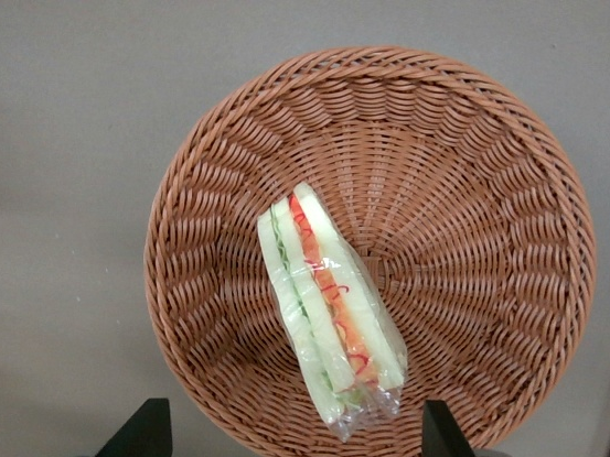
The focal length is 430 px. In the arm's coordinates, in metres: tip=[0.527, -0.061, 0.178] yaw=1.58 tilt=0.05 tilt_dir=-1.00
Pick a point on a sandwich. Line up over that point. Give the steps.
Sandwich: at (329, 309)
Where the gripper would land: (313, 342)
Offset right in the image: about 0.008 m
Offset up in the image: about 0.015 m
Image right, in the arm's axes = (cos(yaw), sin(yaw)) = (cos(1.58), sin(1.58)) = (-0.009, 1.000)
Image up, in the arm's axes = (-sin(yaw), cos(yaw)) = (-1.000, -0.009)
Move = offset right * image right + offset up * image up = 0.008 * (-0.009, 1.000) + 0.015 * (-1.000, -0.009) = (-0.015, 0.008) m
Goal = tip + move = (0.527, -0.061) + (-0.015, 0.008) = (0.512, -0.053) m
Length of the move = sqrt((-0.015)^2 + 0.008^2) = 0.017 m
Already lined up (within 0.02 m)? 0.017 < 0.02, so yes
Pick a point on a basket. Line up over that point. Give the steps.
Basket: at (472, 243)
Where the gripper would land: (313, 342)
Offset right in the image: about 0.109 m
Offset up in the image: about 0.040 m
Image right, in the arm's axes = (cos(yaw), sin(yaw)) = (cos(1.58), sin(1.58)) = (-0.009, 1.000)
Image up, in the arm's axes = (-sin(yaw), cos(yaw)) = (-1.000, -0.009)
Move = offset right * image right + offset up * image up = 0.109 * (-0.009, 1.000) + 0.040 * (-1.000, -0.009) = (-0.041, 0.109) m
Goal = tip + move = (0.527, -0.061) + (-0.041, 0.109) = (0.486, 0.048) m
Length of the move = sqrt((-0.041)^2 + 0.109^2) = 0.116 m
Already lined up (within 0.02 m)? 0.116 >= 0.02, so no
